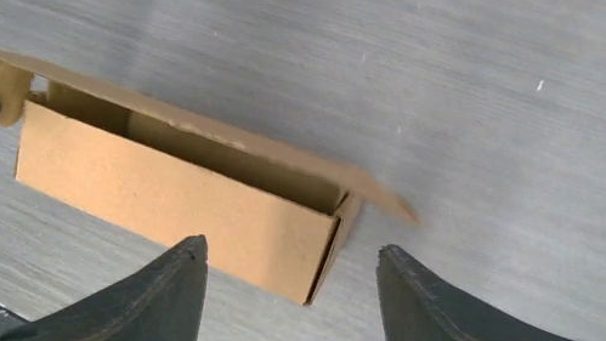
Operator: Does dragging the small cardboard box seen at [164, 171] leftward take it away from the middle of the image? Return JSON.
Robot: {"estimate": "yes"}
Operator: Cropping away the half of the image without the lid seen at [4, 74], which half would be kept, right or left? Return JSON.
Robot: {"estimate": "left"}
